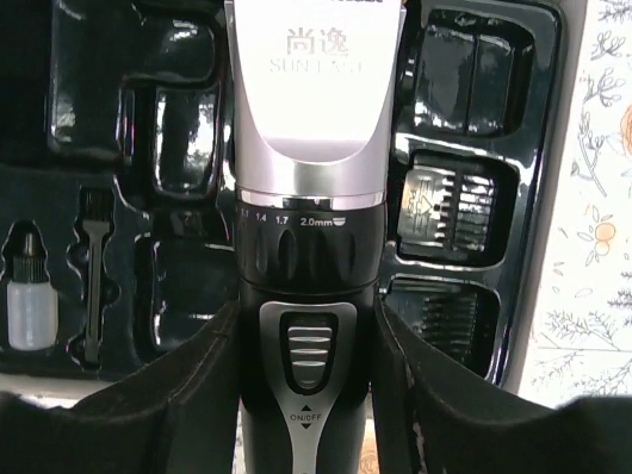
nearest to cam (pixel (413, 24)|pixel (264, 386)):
pixel (264, 386)
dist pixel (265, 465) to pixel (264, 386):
29 mm
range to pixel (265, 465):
134 mm
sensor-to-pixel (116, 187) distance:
209 mm
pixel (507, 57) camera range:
221 mm
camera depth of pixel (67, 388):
216 mm
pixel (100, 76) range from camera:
229 mm
